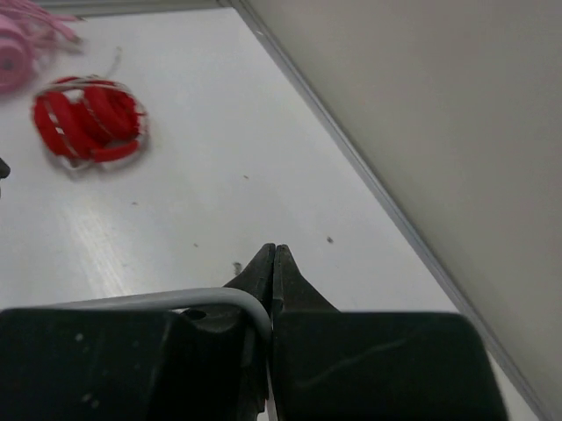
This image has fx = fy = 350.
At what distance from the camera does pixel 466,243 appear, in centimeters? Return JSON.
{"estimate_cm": 60.1}
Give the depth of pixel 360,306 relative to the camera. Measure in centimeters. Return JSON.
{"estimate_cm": 54.4}
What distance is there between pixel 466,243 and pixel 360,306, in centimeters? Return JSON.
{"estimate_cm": 22.7}
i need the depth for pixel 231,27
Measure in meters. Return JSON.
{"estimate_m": 0.749}
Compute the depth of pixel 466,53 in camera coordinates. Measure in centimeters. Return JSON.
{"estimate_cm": 48.6}
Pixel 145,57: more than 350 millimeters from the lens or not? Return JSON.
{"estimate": true}
